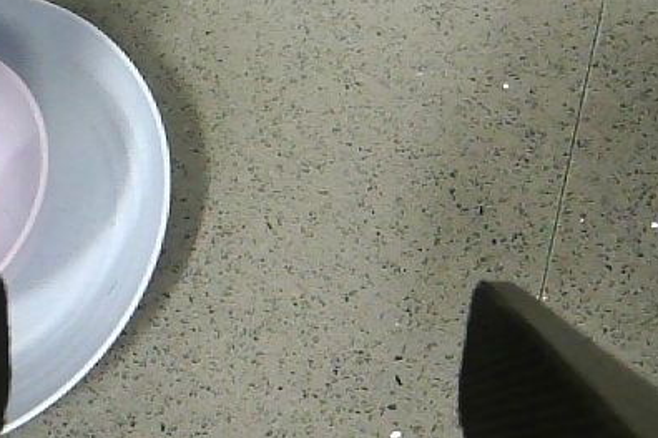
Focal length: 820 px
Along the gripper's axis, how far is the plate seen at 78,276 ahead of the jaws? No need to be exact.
9 inches
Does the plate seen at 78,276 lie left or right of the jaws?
left
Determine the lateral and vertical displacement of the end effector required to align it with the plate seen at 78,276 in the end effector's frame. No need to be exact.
left: 3 inches / down: 5 inches
